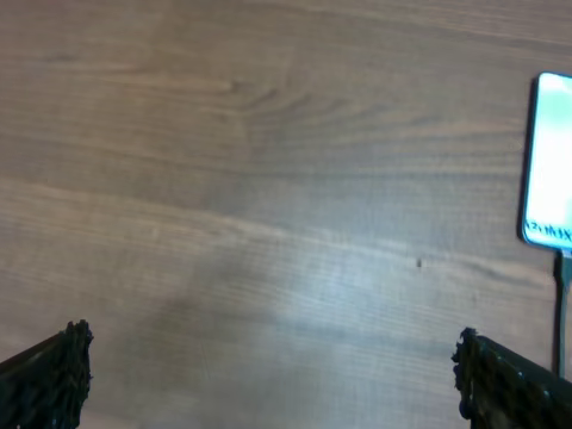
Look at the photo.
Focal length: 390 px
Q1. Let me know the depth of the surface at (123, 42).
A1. Approx. 35.1 centimetres.

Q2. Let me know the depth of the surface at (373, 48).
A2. Approx. 35.4 centimetres.

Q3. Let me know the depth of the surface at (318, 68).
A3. Approx. 34.8 centimetres.

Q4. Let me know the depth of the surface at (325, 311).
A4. Approx. 29.5 centimetres.

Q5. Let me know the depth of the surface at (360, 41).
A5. Approx. 35.6 centimetres.

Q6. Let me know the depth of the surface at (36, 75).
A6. Approx. 34.0 centimetres.

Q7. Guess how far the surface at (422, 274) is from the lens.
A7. Approx. 30.3 centimetres.

